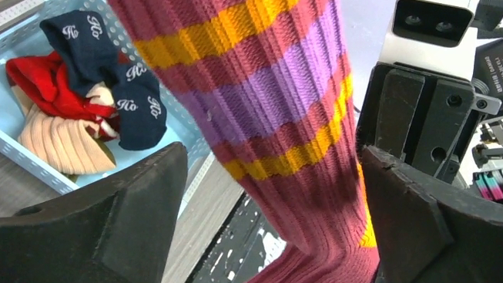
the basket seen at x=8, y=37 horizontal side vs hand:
left
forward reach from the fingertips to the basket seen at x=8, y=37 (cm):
22.4
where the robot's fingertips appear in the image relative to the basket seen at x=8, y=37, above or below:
below
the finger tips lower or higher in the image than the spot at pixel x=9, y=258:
higher
